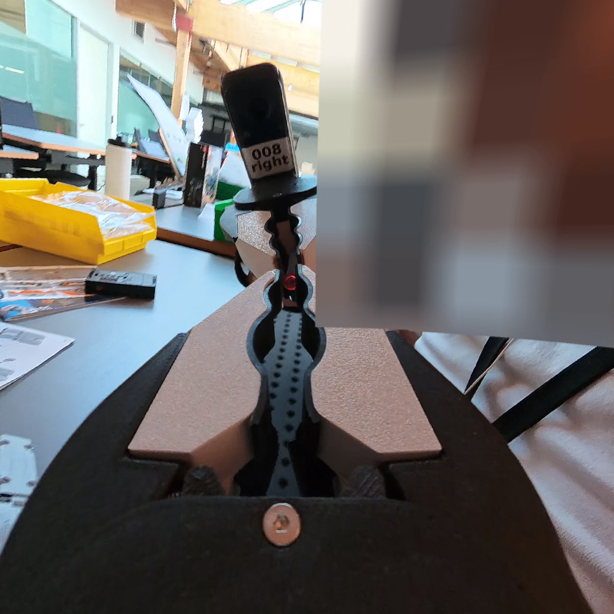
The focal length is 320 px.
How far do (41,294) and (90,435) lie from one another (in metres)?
0.543

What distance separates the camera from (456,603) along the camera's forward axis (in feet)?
0.145

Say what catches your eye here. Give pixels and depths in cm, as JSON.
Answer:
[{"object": "white shirt", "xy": [593, 518], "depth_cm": 18.6}, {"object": "small black box", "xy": [121, 283], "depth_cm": 52.1}]

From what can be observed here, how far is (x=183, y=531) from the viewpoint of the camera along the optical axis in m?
0.049

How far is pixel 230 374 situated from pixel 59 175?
355.9 centimetres

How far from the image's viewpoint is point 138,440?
0.066 metres

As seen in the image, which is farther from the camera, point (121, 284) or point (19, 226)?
point (19, 226)

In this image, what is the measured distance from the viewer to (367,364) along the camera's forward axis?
3.36 inches

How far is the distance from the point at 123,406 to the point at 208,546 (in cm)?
3.8

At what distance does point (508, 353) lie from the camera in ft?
0.862

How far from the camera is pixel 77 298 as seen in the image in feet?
1.615

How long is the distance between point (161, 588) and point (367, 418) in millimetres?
45

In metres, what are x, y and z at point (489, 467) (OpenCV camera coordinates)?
(0.034, 0.030, 0.064)

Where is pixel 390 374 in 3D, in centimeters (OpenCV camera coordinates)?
(2.1, 1.7, 8.3)

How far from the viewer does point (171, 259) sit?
0.775 m

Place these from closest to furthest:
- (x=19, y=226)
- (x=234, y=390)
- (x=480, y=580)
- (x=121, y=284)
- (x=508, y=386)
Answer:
(x=480, y=580) → (x=234, y=390) → (x=508, y=386) → (x=121, y=284) → (x=19, y=226)

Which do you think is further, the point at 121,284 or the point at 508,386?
the point at 121,284

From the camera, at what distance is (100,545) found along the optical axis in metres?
0.047
